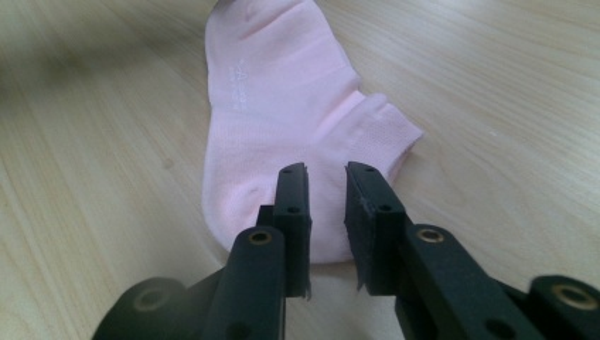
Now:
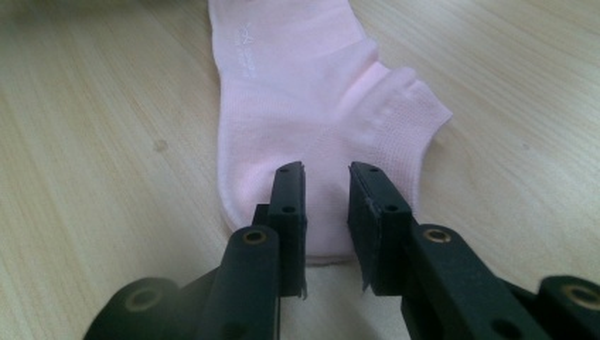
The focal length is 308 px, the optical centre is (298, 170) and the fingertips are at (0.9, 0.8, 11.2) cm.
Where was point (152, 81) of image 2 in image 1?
[160, 111]
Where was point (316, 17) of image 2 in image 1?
[302, 48]
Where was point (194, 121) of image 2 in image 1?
[196, 140]
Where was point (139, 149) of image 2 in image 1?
[150, 168]
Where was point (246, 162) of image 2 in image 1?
[230, 182]
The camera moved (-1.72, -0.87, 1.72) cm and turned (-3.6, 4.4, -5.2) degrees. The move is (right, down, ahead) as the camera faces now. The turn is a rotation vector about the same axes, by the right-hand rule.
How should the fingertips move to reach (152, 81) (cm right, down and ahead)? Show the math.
Match in image 1: (160, 111)
Lens distortion: small
Corrected for the turn = (160, 111) rotated by (3.6, -4.4, 5.2) degrees = (135, 74)
Parallax in x = 135 − 152 = -17 px
Pixels from centre = 135 − 298 = -163 px
Depth = (focal length × move right − pixels from centre × move ahead) ÷ parallax = (308 × (-1.72) − (-163) × 1.72) ÷ (-17) = (-529.76 − (-280.36)) ÷ (-17) = -249.4 ÷ (-17) = 14.7 cm
Right of the camera = (x − centre x) × depth ÷ focal length = (152 − 298) × 14.7 ÷ 308 = -7.0 cm
Down from the camera = (y − centre y) × depth ÷ focal length = (81 − 170) × 14.7 ÷ 308 = -4.2 cm
From the fingertips = (right, down, depth) − fingertips = (-7.0, -4.2, 14.7) − (0.9, 0.8, 11.2) = (-7.9, -5.0, 3.5) cm
If I closed now, would that point be between the fingertips? no
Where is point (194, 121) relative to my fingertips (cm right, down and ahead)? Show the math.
Match in image 1: (196, 140)
Lens distortion: small
Corrected for the turn = (196, 140) rotated by (3.6, -4.4, 5.2) degrees = (172, 109)
Parallax in x = 172 − 194 = -22 px
Pixels from centre = 172 − 298 = -126 px
Depth = (focal length × move right − pixels from centre × move ahead) ÷ parallax = (308 × (-1.72) − (-126) × 1.72) ÷ (-22) = (-529.76 − (-216.72)) ÷ (-22) = -313.04 ÷ (-22) = 14.2 cm
Right of the camera = (x − centre x) × depth ÷ focal length = (194 − 298) × 14.2 ÷ 308 = -4.8 cm
Down from the camera = (y − centre y) × depth ÷ focal length = (121 − 170) × 14.2 ÷ 308 = -2.3 cm
From the fingertips = (right, down, depth) − fingertips = (-4.8, -2.3, 14.2) − (0.9, 0.8, 11.2) = (-5.7, -3.1, 3.0) cm
If I closed now, would that point be between the fingertips? no
